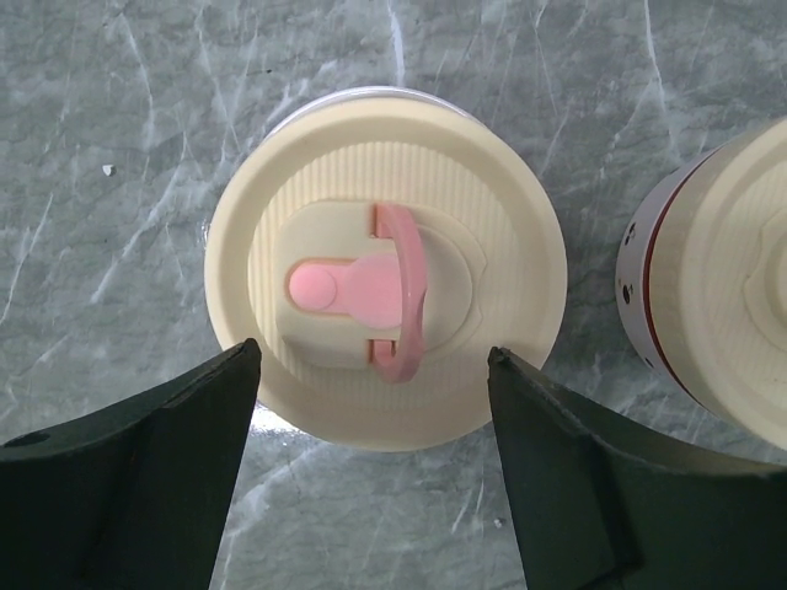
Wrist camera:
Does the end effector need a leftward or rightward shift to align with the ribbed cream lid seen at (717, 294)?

right

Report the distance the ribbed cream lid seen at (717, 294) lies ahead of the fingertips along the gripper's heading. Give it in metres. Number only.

0.019

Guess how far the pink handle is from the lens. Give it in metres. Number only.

0.150

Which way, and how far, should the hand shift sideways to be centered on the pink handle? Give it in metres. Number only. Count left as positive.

-0.007

